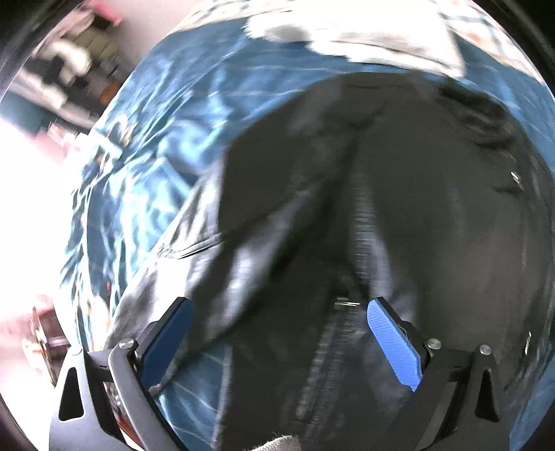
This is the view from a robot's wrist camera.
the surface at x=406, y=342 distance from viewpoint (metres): 0.065
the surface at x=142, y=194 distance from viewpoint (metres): 0.254
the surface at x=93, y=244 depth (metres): 0.265
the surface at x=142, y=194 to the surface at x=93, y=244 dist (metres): 0.144
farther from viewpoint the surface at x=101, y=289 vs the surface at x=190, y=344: surface at x=101, y=289
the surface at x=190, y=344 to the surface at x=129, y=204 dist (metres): 0.214
